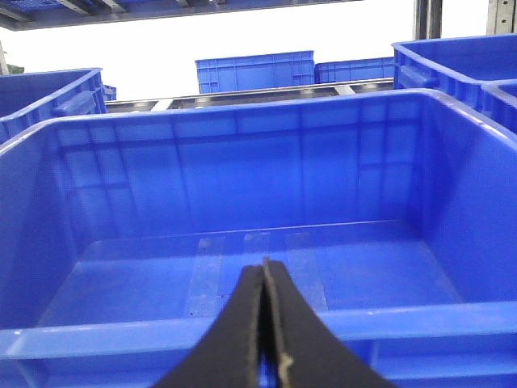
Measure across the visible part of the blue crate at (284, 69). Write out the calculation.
True size: about 43.2 cm
Edge pixels: (197, 77), (313, 67)
Size in pixels = sqrt((313 - 197)^2 + (77 - 67)^2) = 116 px
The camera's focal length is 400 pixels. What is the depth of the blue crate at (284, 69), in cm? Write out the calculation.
Depth = focal length * true size / size in pixels = 400 * 43.2 / 116 = 149.0 cm
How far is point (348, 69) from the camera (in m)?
1.828
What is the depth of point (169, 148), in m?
0.447
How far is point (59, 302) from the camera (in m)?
0.409
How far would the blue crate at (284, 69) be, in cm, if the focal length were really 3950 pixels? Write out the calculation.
Depth = focal length * true size / size in pixels = 3950 * 43.2 / 116 = 1471.0 cm
